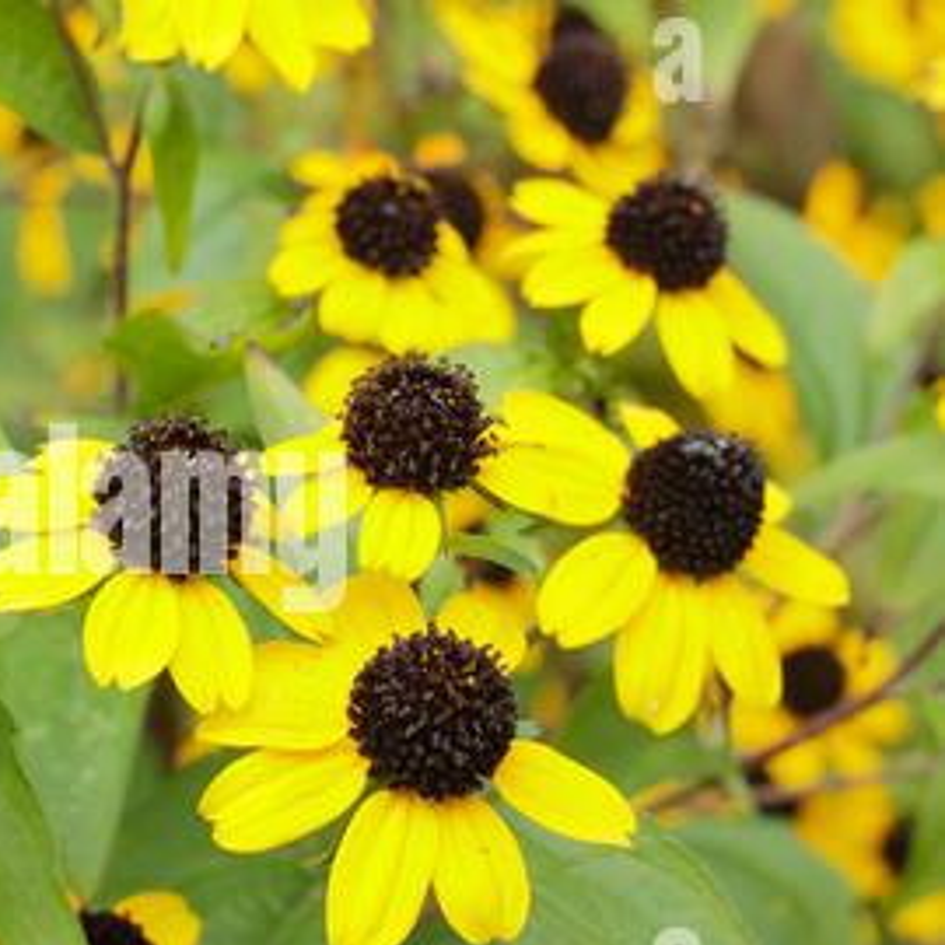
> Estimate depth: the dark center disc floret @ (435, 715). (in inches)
about 13.3 inches
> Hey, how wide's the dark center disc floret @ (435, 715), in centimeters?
about 1.4 centimeters
